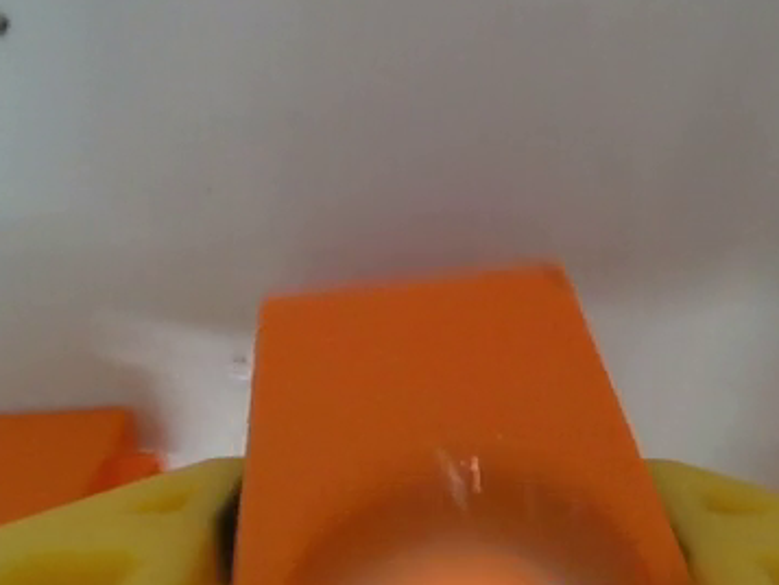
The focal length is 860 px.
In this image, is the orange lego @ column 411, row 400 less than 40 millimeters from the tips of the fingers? yes
